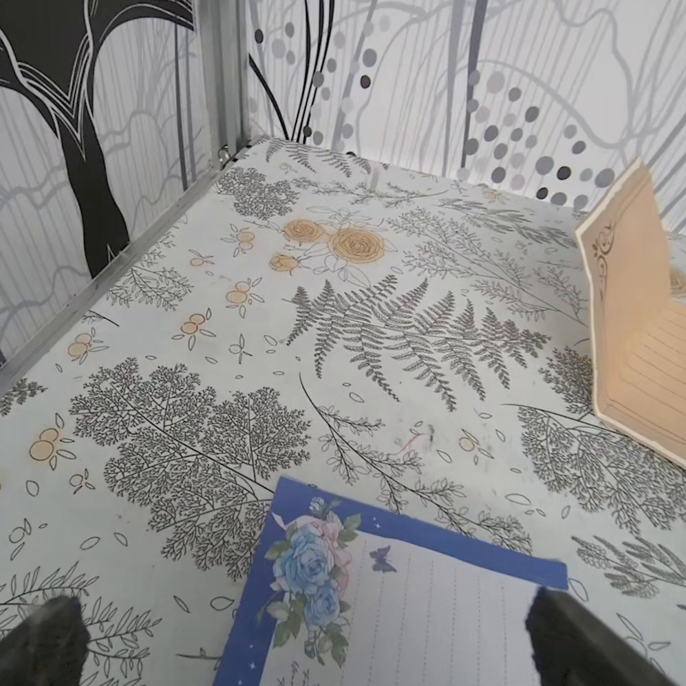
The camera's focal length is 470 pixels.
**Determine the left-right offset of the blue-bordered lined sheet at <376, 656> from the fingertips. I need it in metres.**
0.028 metres to the right

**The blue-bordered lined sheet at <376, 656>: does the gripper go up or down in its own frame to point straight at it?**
down

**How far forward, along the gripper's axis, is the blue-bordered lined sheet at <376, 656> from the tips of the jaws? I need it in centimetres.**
4.3 centimetres

